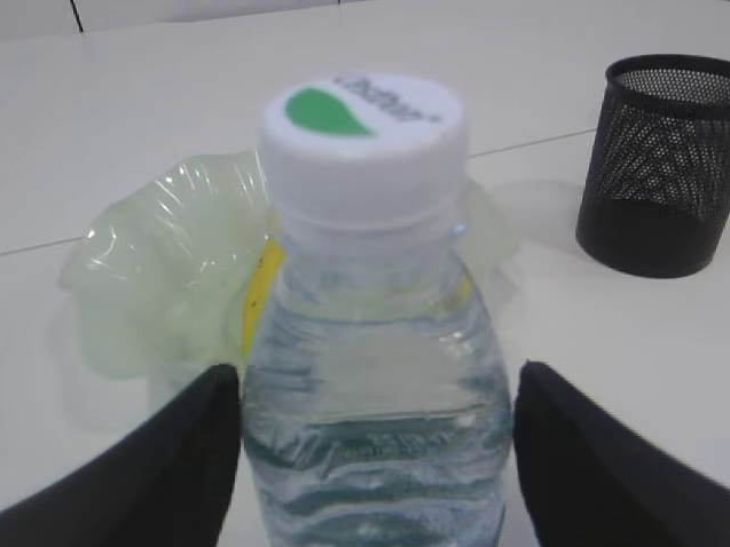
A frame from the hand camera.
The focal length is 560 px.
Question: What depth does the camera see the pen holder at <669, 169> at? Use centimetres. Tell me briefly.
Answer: 29.2cm from the camera.

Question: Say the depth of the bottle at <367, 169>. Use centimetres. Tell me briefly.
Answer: About 7.5cm.

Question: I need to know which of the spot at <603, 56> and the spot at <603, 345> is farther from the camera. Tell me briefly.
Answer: The farther one is the spot at <603, 56>.

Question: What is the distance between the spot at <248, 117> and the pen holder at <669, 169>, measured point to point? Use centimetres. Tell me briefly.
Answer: roughly 38.4cm

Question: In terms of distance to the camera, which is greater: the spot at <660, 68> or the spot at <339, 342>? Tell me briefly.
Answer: The spot at <660, 68> is deeper.

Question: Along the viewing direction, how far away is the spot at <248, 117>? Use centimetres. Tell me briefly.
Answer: 54.4cm.

